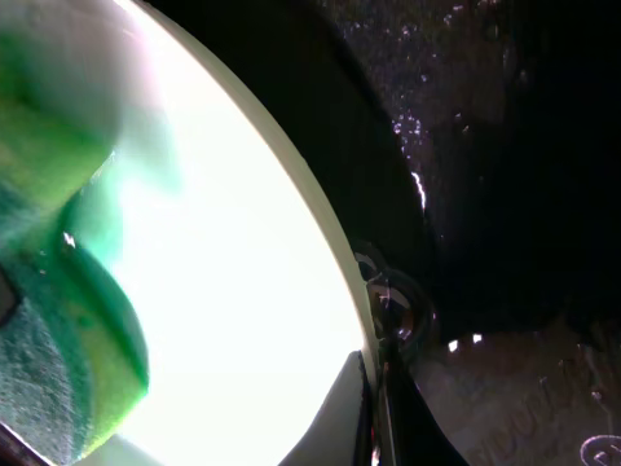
Q1. The sponge at (35, 322) sits toward which compass direction, west or east, if this photo was taken with the camera level and looking north?
A1. west

Q2. If this photo were rotated a quarter turn clockwise, which part would the sponge at (35, 322) end up in, top or bottom?
A2. top

